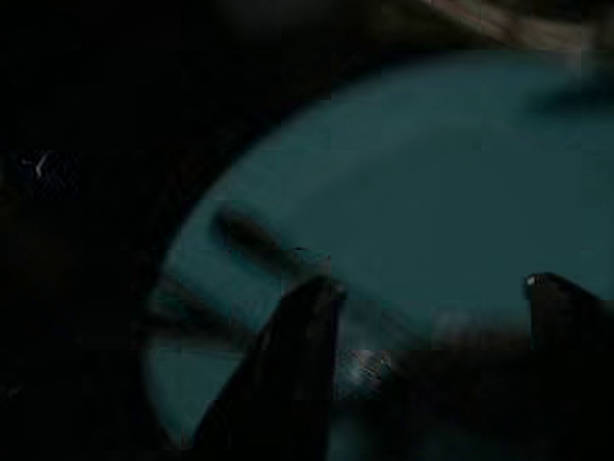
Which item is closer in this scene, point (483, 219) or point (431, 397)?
point (431, 397)

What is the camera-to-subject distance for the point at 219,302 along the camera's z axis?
0.254 m

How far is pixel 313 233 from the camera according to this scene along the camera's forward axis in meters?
0.271

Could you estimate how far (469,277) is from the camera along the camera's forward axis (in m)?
0.216

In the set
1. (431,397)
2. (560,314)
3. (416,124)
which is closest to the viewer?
(560,314)

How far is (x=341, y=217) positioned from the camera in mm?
272

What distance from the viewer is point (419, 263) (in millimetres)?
232

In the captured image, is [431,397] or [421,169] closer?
[431,397]

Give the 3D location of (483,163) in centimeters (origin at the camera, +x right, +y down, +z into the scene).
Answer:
(7.5, -2.9, 26.1)

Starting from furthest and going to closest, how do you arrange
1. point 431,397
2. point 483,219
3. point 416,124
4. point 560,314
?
point 416,124
point 483,219
point 431,397
point 560,314

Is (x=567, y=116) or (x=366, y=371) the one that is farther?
(x=567, y=116)

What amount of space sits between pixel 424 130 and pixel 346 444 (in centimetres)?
16.3

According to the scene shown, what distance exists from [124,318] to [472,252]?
0.151 meters

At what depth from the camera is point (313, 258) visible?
0.844ft

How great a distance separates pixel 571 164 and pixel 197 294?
15.7 centimetres

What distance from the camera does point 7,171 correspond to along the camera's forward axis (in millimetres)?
460

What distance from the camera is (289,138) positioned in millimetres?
316

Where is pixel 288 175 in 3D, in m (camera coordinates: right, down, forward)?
(-0.008, -0.026, 0.302)

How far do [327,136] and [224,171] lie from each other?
66 mm

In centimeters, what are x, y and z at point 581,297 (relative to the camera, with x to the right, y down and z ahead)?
(4.0, 1.0, 8.8)

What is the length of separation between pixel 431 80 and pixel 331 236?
101 millimetres

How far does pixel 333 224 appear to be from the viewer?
10.65 inches

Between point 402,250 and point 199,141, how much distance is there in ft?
0.617
